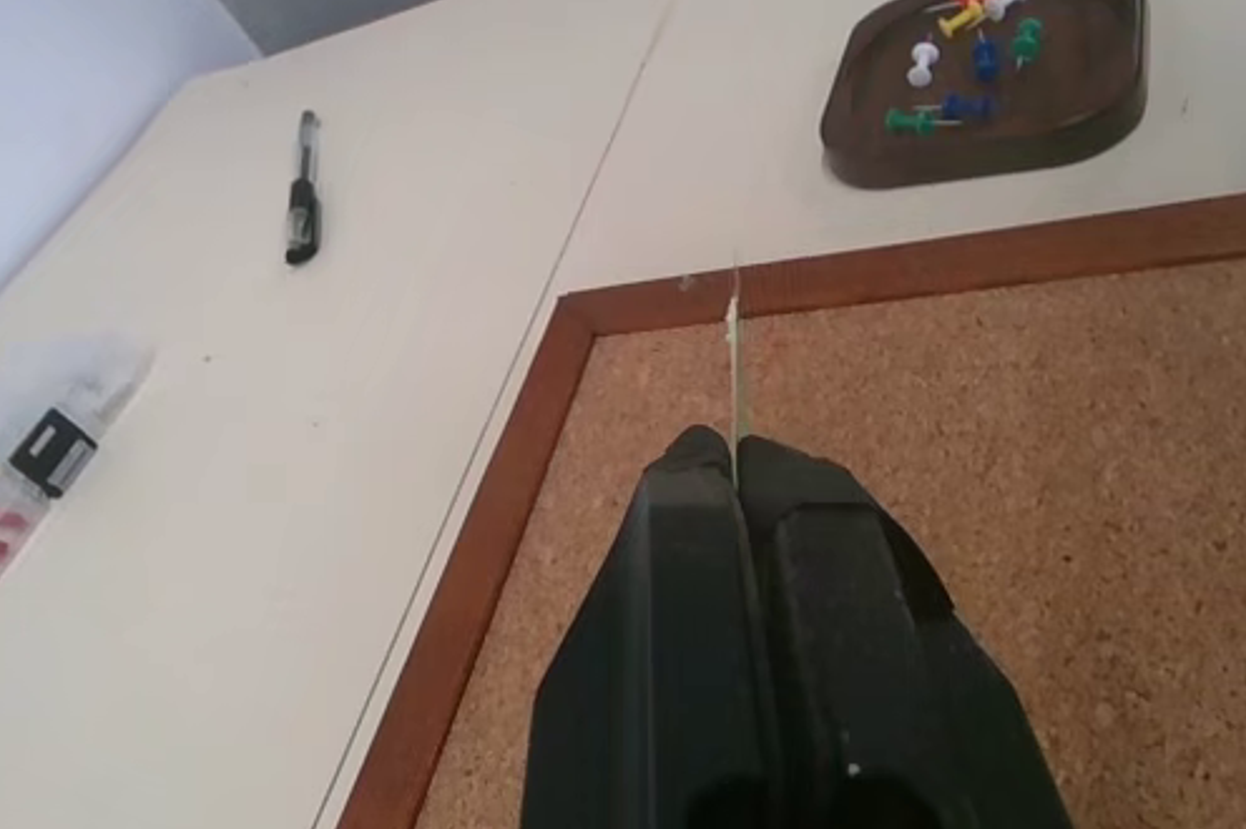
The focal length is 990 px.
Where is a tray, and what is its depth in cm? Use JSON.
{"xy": [1101, 104], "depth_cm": 26.0}
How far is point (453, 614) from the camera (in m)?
0.231
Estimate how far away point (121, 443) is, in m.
0.386
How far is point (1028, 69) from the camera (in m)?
0.283
